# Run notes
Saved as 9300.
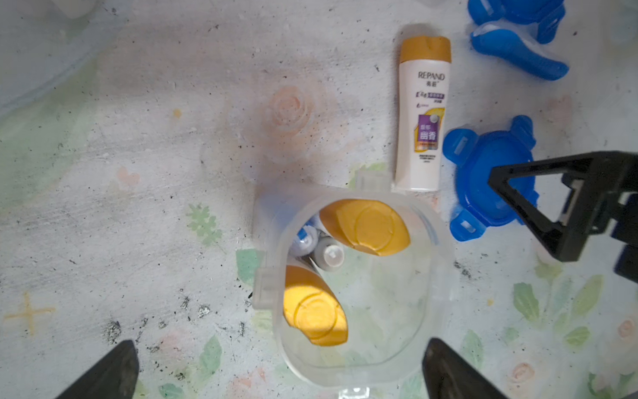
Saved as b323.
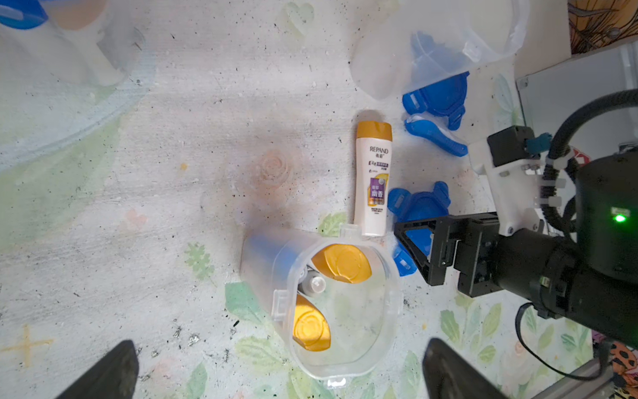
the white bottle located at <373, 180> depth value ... 32.6 centimetres
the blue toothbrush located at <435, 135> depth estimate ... 38.6 centimetres
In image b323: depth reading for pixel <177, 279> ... 25.3 centimetres
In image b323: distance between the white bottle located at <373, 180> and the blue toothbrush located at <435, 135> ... 12.0 centimetres
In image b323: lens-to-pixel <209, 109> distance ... 26.5 centimetres
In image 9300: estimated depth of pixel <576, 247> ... 20.2 centimetres
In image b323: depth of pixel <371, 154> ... 32.8 centimetres
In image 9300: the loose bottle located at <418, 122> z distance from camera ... 25.0 centimetres
